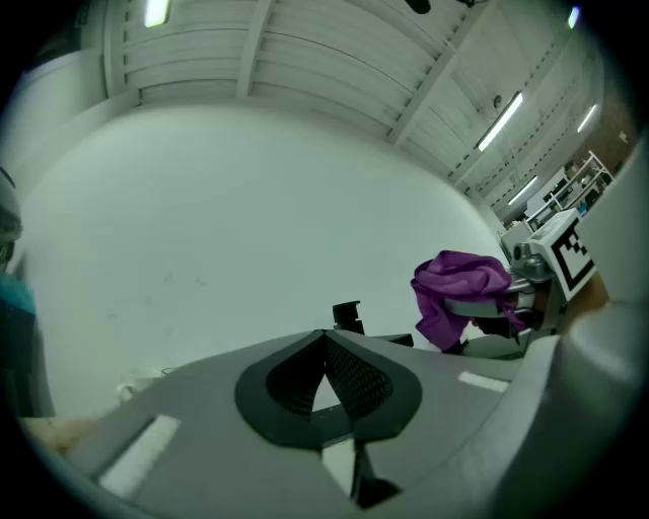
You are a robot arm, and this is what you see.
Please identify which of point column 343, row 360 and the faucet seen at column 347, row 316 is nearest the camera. I'd say point column 343, row 360.
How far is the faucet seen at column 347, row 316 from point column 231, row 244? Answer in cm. Just about 28.6 cm.
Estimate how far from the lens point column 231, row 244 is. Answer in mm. The depth is 312 mm.
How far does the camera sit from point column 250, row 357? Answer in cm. About 6.3 cm from the camera.
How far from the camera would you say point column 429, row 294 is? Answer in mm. Roughly 160 mm.
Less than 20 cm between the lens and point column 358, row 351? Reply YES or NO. YES
